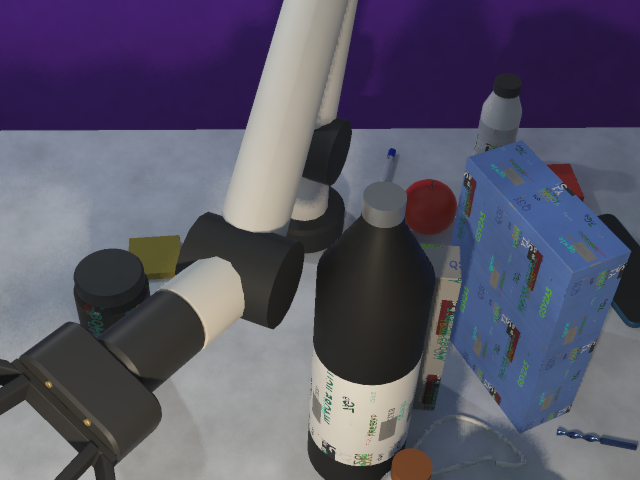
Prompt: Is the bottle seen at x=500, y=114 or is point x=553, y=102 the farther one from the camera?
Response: point x=553, y=102

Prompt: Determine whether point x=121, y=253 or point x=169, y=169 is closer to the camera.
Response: point x=121, y=253

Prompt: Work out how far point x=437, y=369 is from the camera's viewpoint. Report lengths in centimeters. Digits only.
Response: 86.1

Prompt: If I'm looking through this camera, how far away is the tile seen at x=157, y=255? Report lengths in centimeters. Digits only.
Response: 102.2

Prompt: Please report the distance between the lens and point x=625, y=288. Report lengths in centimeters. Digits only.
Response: 101.6

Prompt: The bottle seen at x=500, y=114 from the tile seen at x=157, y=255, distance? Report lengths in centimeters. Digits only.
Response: 40.9

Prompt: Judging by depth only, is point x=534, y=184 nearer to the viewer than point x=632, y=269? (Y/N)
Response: Y

